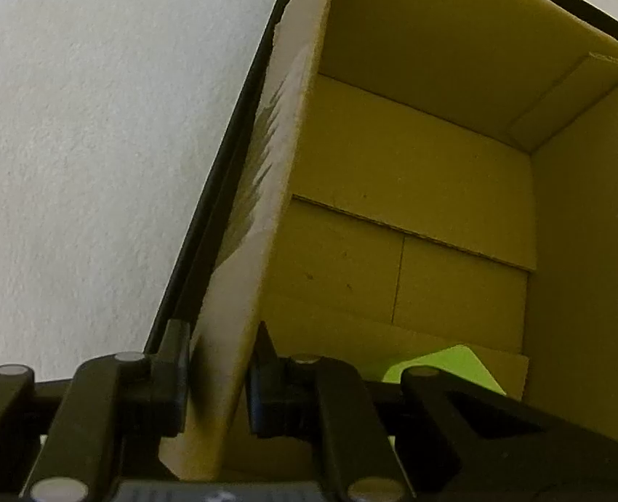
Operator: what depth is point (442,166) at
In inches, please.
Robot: 10.0 in
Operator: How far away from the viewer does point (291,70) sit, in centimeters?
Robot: 15.2 cm
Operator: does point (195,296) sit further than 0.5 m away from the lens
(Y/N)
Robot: N
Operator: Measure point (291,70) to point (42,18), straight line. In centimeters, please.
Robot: 16.7 cm
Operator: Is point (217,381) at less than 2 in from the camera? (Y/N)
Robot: N
